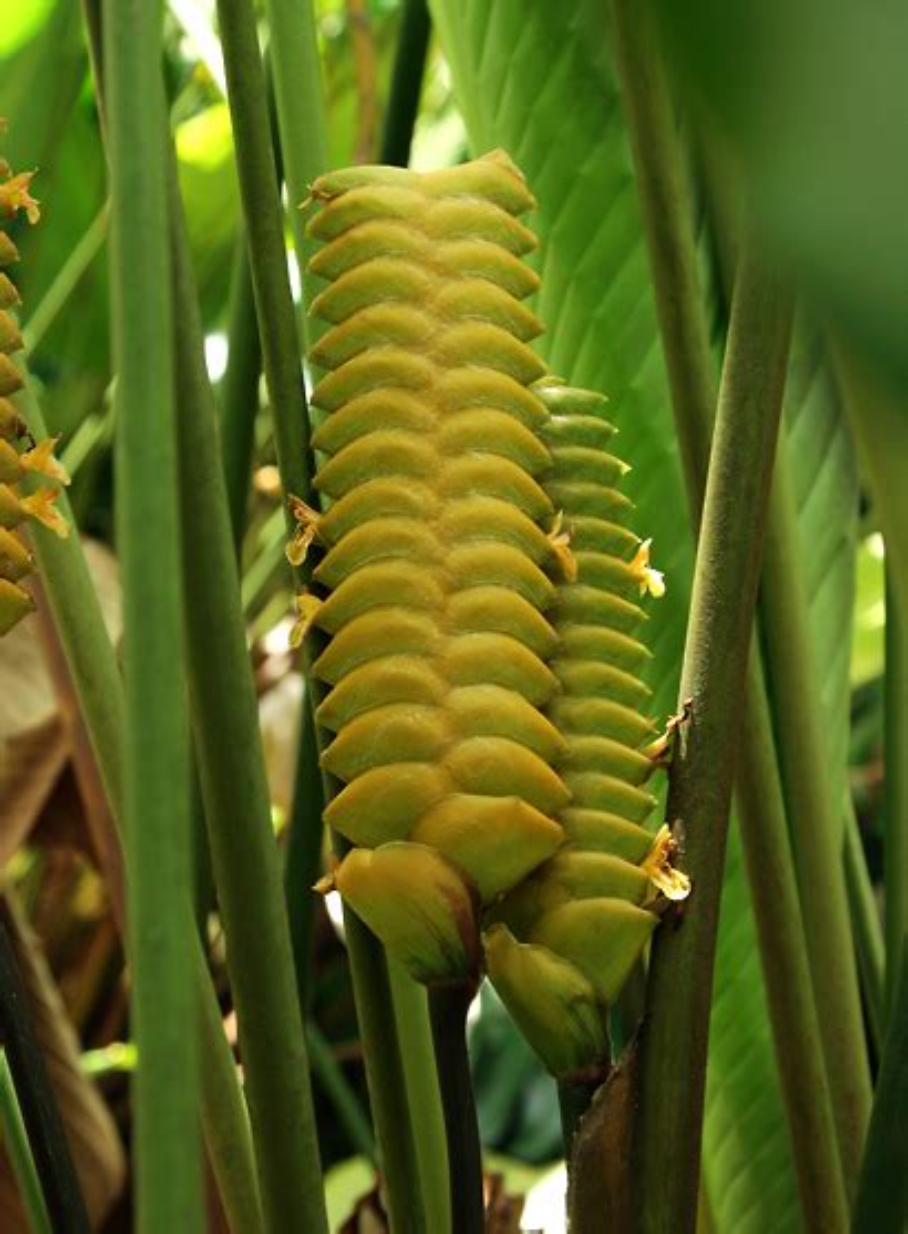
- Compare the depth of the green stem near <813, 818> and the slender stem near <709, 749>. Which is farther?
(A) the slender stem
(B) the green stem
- (B)
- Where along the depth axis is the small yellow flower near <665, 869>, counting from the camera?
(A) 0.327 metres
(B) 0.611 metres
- (B)
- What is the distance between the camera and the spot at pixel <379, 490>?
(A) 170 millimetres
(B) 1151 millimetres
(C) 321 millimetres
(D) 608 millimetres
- (D)
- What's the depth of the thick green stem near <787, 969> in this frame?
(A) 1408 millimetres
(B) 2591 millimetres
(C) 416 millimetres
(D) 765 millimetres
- (D)
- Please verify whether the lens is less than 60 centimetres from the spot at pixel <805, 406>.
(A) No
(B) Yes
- (A)
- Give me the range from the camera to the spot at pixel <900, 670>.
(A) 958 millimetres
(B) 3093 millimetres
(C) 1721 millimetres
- (A)
